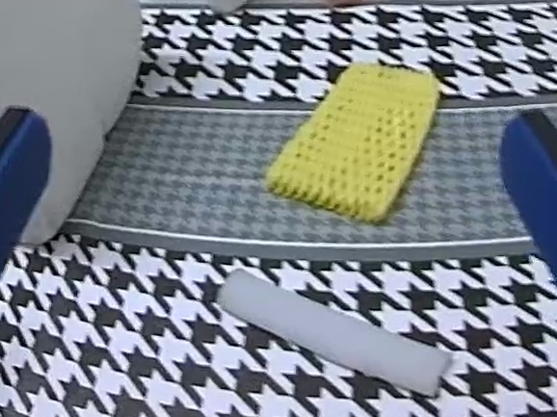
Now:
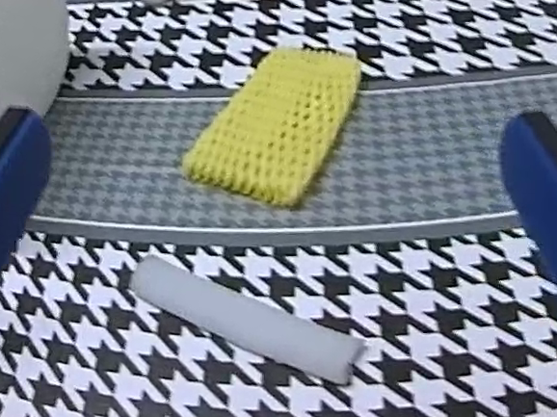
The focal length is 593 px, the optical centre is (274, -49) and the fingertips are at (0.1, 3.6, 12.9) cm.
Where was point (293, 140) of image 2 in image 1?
[378, 156]
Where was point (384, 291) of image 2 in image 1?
[468, 306]
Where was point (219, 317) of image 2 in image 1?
[307, 331]
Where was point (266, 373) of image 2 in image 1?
[356, 386]
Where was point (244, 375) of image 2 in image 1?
[334, 388]
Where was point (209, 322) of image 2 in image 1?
[298, 336]
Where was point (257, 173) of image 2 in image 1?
[343, 189]
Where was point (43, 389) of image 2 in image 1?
[125, 403]
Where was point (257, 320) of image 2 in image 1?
[346, 334]
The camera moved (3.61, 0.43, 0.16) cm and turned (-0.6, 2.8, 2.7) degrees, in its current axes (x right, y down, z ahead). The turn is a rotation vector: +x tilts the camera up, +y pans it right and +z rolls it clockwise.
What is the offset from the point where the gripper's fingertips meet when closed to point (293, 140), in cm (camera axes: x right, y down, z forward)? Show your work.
Match in image 1: (378, 156)
Lens distortion: too large to triangulate
Depth ≈ 30.6 cm
Right of the camera ≈ 1.0 cm
Down from the camera ≈ 10.1 cm
Offset = (right, down, depth) − fingertips = (1.0, 10.1, 30.6) − (0.1, 3.6, 12.9) = (0.9, 6.5, 17.7) cm
Would the fingertips close on that exact spot? no
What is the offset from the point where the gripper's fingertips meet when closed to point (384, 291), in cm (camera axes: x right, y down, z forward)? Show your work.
Match in image 1: (468, 306)
Lens distortion: too large to triangulate
Depth ≈ 22.8 cm
Right of the camera ≈ 4.8 cm
Down from the camera ≈ 15.1 cm
Offset = (right, down, depth) − fingertips = (4.8, 15.1, 22.8) − (0.1, 3.6, 12.9) = (4.7, 11.5, 9.9) cm
Would the fingertips close on that exact spot? no
